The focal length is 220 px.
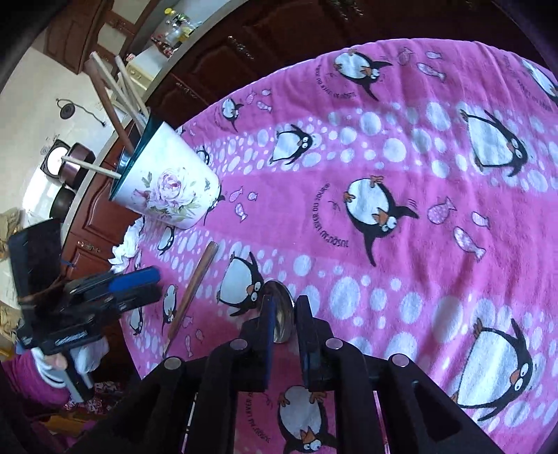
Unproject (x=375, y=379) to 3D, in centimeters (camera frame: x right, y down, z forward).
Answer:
(3.5, 4.8, 6.3)

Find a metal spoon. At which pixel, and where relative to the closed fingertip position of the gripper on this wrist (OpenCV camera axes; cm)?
(281, 314), offset (-0.1, 0.1, -1.2)

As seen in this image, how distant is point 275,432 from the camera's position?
0.10 meters

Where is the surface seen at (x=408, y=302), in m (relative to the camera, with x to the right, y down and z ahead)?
(0.066, 0.028, 0.095)

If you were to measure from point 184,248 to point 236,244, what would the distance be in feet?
0.33

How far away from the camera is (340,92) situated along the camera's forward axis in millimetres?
156

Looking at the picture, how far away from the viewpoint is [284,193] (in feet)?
0.60

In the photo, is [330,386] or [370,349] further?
[370,349]

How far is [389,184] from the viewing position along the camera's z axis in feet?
0.41

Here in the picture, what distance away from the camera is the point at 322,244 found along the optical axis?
141mm

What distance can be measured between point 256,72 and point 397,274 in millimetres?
935

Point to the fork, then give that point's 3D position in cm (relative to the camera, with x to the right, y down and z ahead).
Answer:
(194,283), at (-8.8, 3.5, 20.4)

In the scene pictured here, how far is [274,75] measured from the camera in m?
0.20

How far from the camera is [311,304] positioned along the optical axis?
0.13 m

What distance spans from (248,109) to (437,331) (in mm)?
295

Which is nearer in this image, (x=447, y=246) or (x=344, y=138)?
(x=447, y=246)

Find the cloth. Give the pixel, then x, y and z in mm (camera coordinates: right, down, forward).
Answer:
(419,244), at (77, -2, 103)

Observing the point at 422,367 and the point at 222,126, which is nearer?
the point at 422,367

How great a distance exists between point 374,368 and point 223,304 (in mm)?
135

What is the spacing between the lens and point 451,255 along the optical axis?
0.09 m
